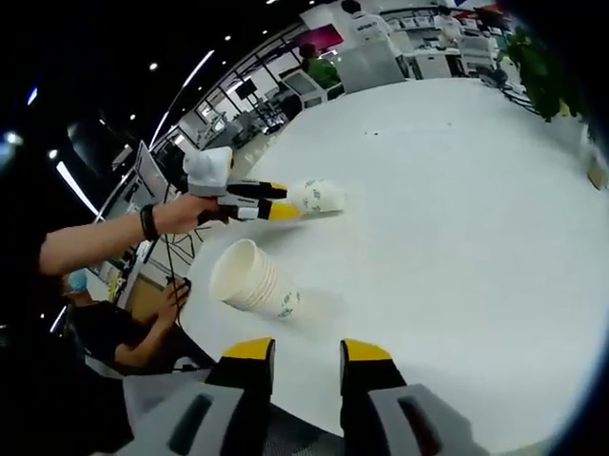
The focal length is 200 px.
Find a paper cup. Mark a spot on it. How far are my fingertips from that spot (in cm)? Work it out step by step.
Where the fingertips would meet: pixel (322, 325), depth ~ 12.8 cm
Paper cup: pixel (245, 280), depth ~ 19.1 cm
Ahead = object depth - fingertip depth = 19.1 - 12.8 = 6.3 cm
Right of the fingertips ~ -7.1 cm
Down from the fingertips ~ -1.9 cm
Total distance = sqrt(ahead**2 + right**2 + down**2) = sqrt(6.3**2 + (-7.1)**2 + (-1.9)**2) = 9.7 cm
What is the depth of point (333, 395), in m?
0.181
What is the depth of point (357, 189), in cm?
36.2
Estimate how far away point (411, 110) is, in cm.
44.6
